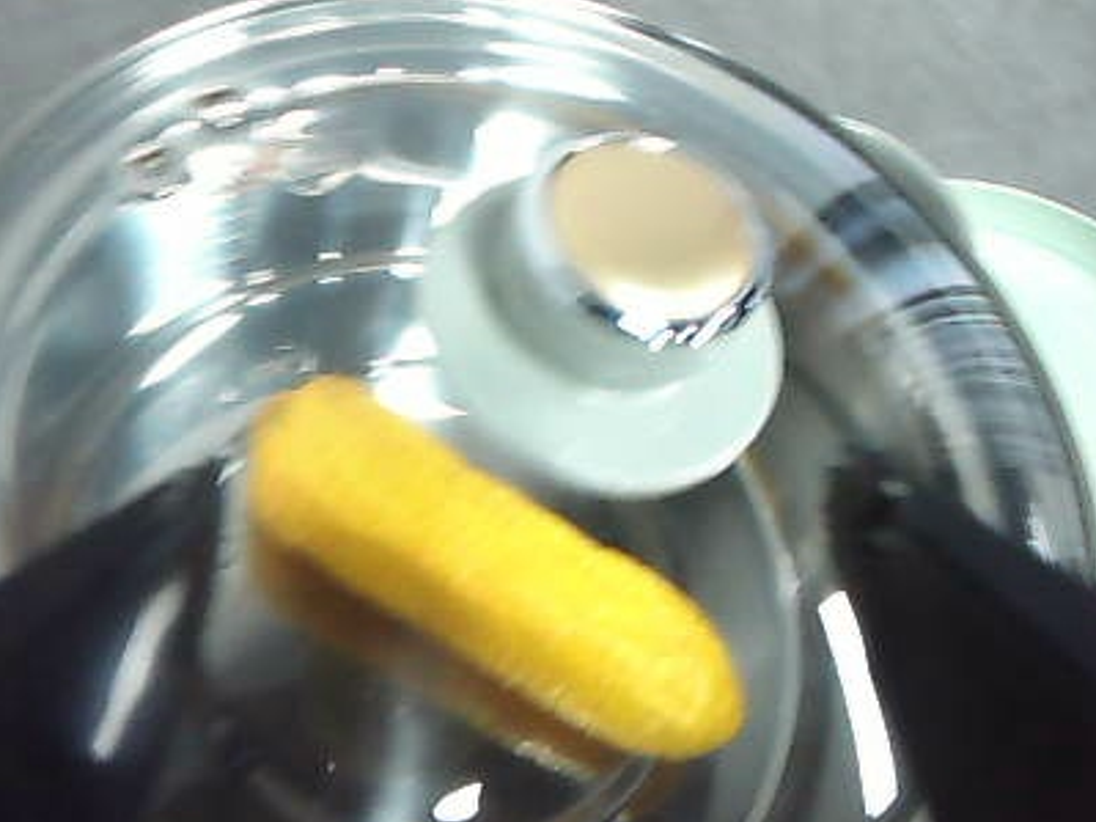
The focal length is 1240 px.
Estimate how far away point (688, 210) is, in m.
0.216
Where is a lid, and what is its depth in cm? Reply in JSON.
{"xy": [215, 226], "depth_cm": 30.2}
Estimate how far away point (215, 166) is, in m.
0.297
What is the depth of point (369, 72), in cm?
31.5
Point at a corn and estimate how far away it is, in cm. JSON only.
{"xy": [440, 542], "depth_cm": 28.5}
